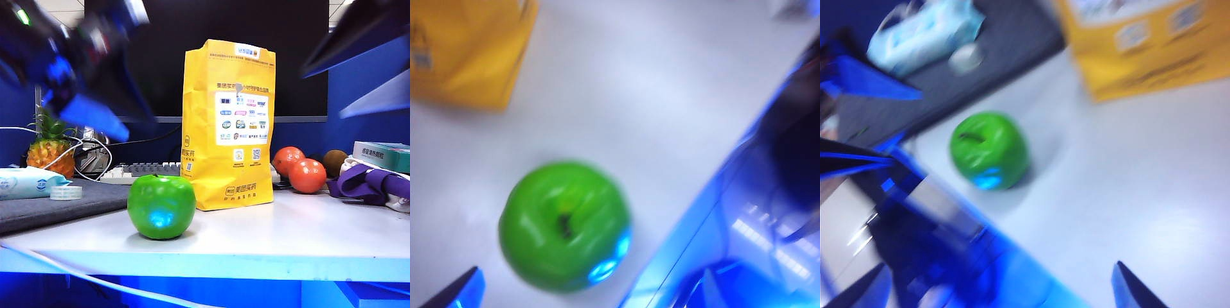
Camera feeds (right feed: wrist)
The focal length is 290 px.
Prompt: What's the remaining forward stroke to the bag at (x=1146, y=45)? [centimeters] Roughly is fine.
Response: 20 centimeters

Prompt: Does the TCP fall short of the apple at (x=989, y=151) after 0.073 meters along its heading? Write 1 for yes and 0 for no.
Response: 1

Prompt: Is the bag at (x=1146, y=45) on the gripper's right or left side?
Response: Right

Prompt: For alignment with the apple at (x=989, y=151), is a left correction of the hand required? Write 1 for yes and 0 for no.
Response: 1

